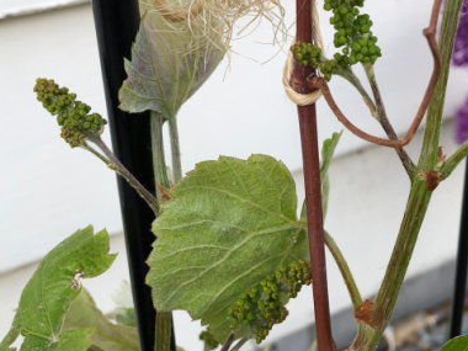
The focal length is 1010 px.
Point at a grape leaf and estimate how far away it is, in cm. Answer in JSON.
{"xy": [224, 235], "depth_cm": 34.3}
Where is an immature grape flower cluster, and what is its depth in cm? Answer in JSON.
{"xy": [342, 24], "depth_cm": 31.1}
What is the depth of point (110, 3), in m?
0.323
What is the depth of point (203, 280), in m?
0.346
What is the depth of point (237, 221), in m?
0.345
